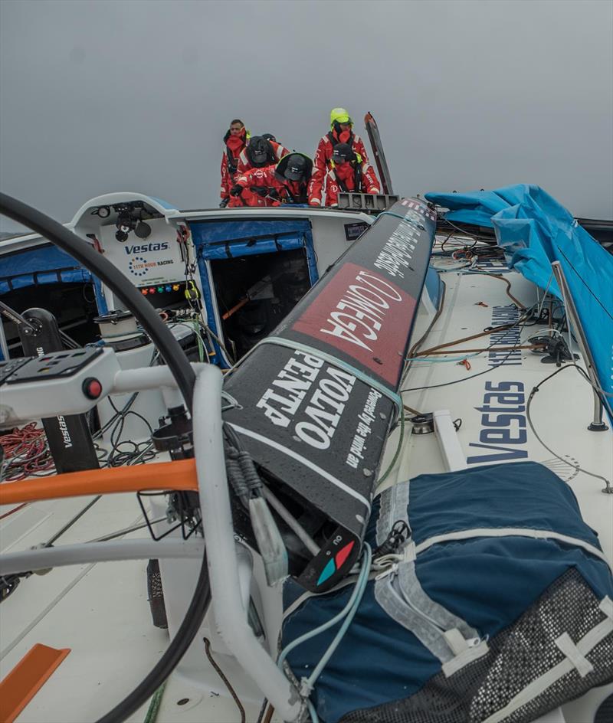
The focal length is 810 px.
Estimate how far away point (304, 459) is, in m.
2.44
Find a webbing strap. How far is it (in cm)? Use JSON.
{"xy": [338, 364], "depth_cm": 288.4}
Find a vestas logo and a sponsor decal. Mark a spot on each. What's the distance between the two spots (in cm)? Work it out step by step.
Vestas logo: at (501, 423), depth ≈ 350.4 cm
Sponsor decal: at (362, 319), depth ≈ 326.6 cm
Difference across the image ≈ 75.9 cm
Depth difference = 350.4 − 326.6 = 23.8 cm
Distance = √(difference across the image² + depth difference²) = √(75.9² + 23.8²) = 79.5 cm
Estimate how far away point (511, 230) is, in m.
4.30
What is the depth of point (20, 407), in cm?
210.1
